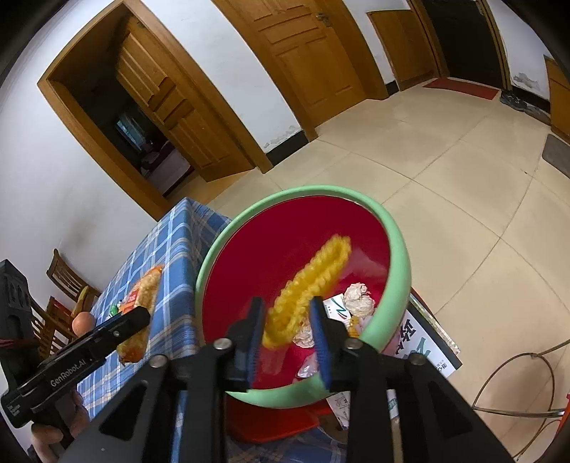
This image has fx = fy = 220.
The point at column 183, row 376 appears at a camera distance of seven centimetres.
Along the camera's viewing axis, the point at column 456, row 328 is forty-six centimetres out.
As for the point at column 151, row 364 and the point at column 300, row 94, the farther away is the point at column 300, row 94.
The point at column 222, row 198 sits one hundred eighty centimetres from the camera.
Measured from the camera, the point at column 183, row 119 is one hundred fifty-four centimetres away.
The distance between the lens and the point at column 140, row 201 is one hundred thirty-six centimetres.
